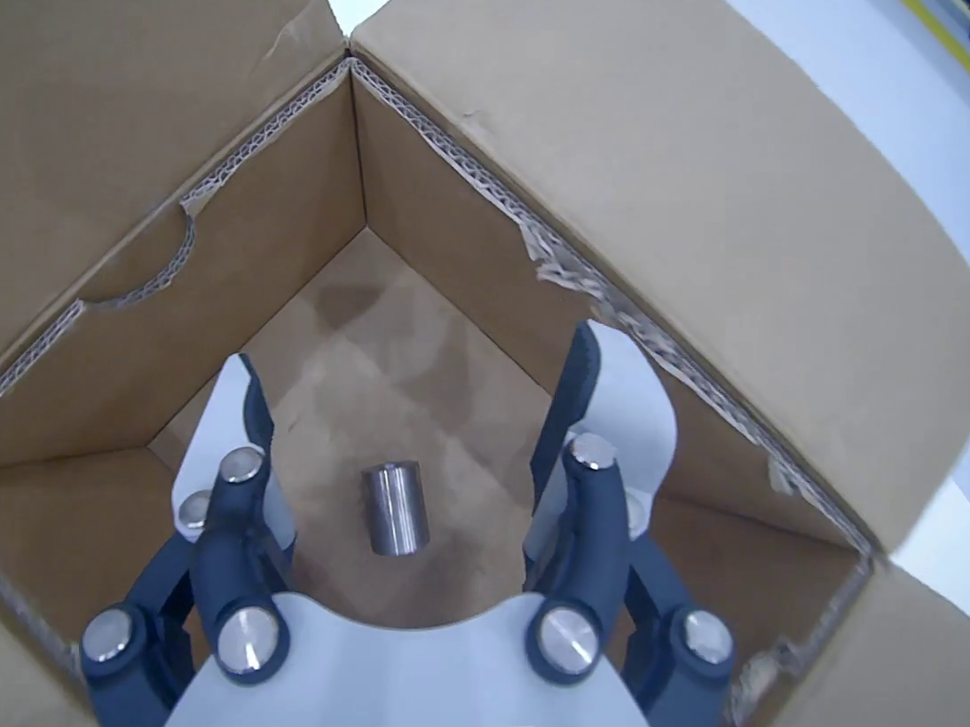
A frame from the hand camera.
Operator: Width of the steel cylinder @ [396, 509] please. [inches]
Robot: I'd put it at 1.4 inches.
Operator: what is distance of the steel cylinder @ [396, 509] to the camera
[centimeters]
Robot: Its depth is about 25.5 centimeters.
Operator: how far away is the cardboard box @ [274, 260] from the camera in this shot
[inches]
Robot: Around 9.6 inches.
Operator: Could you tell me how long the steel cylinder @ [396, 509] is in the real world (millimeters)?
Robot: It's 53 millimeters long.
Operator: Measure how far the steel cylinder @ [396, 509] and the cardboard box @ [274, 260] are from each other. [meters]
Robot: 0.161 meters
